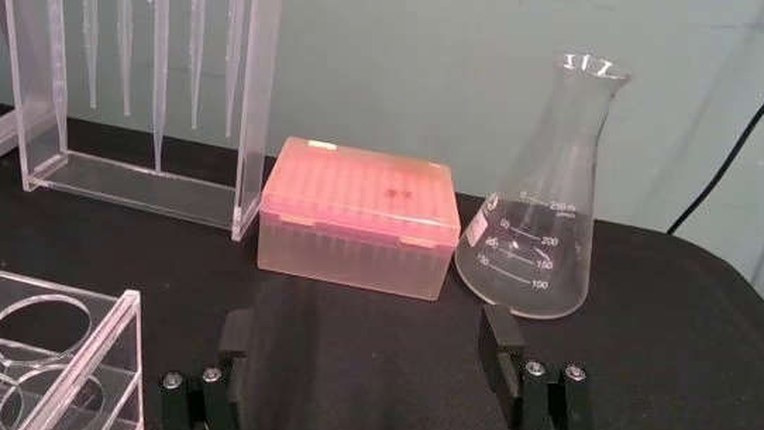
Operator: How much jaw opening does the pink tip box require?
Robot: approx. 119 mm
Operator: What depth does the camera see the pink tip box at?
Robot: approx. 333 mm
